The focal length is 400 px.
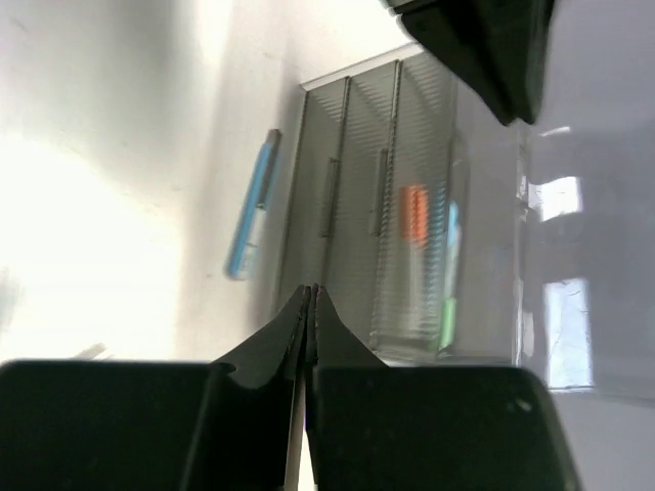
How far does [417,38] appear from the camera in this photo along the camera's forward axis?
17.9 cm

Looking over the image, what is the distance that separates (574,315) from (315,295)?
321mm

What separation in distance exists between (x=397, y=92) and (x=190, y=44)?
16.4 cm

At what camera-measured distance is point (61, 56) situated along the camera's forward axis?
0.771 feet

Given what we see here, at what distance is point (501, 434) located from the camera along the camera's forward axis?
31mm

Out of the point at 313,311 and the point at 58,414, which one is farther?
the point at 313,311

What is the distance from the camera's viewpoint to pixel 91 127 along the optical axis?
24.7cm

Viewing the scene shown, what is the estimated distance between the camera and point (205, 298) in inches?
12.08

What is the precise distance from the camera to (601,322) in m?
0.347

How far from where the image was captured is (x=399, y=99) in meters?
0.315

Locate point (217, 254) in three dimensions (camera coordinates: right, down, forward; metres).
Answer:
(-0.087, 0.002, 0.316)

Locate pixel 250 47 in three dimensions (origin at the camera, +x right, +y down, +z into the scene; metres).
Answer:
(-0.068, -0.178, 0.348)

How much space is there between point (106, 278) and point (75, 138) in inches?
3.43

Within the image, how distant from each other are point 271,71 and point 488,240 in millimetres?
269

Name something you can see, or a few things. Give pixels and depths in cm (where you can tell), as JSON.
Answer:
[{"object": "orange marker", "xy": [412, 215], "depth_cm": 28.9}, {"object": "mint-green marker", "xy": [447, 319]}]

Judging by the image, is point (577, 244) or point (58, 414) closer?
point (58, 414)

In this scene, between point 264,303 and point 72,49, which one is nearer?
point 72,49

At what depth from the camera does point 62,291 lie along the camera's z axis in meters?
0.232
